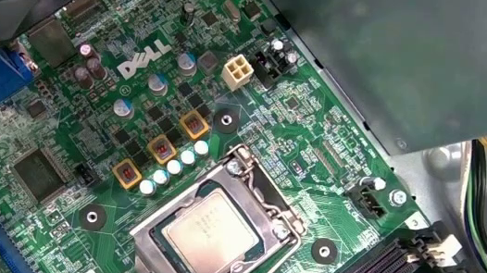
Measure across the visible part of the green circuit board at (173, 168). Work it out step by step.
Real span ≈ 16.0 cm
Edge pixels: (36, 272), (312, 65)
Span in pixels = √((312 − 36)² + (272 − 65)²) = 345 px
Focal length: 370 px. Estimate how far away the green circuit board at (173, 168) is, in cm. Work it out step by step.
Depth = focal length × real span / span in pixels = 370 × 16.0 / 345 = 17.2 cm
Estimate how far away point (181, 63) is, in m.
0.165
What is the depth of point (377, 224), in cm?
17.1
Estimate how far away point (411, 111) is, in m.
0.151
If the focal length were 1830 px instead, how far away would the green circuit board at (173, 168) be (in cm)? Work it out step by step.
Depth = focal length × real span / span in pixels = 1830 × 16.0 / 345 = 84.9 cm
